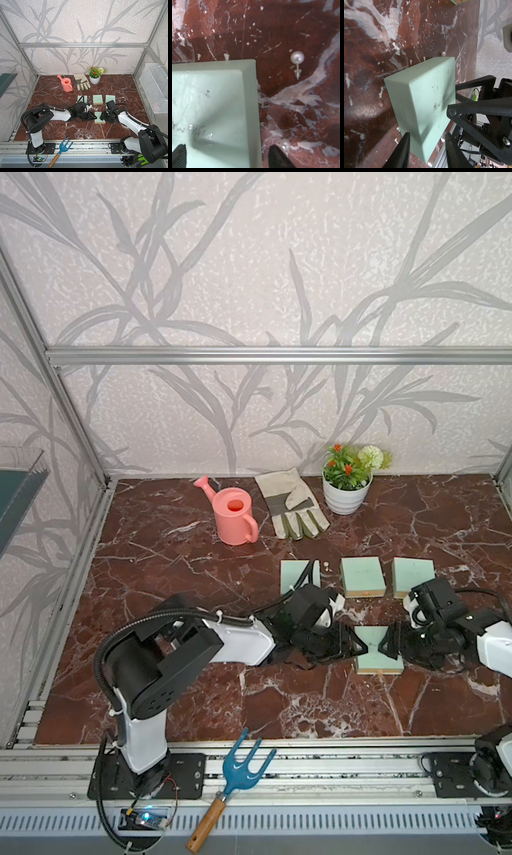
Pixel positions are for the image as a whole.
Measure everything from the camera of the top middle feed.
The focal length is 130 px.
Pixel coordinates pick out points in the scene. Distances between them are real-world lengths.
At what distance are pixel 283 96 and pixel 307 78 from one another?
0.020 metres

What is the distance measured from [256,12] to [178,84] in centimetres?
7.2

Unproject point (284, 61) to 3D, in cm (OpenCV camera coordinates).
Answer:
(1.9, -1.5, 10.1)

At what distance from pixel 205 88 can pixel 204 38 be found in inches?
1.97

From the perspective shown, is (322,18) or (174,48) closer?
(322,18)

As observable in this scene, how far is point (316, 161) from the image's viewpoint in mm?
121

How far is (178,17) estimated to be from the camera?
0.104m

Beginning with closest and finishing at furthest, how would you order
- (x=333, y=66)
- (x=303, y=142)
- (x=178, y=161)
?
1. (x=178, y=161)
2. (x=333, y=66)
3. (x=303, y=142)

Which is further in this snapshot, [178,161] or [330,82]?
[330,82]

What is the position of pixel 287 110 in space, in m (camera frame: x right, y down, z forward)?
(0.022, 0.019, 0.112)

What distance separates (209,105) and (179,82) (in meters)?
0.026

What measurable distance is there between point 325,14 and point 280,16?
2.5 cm

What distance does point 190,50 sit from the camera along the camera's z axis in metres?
0.112

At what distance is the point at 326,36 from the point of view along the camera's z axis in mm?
92

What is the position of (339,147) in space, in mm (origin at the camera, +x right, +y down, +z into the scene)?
(57, 42, 114)

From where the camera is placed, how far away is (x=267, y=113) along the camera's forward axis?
0.380 ft

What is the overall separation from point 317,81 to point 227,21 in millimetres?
76

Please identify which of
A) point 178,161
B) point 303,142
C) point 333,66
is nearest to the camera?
point 178,161

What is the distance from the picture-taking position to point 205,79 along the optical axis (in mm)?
75

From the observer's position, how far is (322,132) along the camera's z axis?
0.368 ft

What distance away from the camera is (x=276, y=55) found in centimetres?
10.0

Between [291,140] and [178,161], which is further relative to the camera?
[291,140]

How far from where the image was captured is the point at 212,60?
111 millimetres
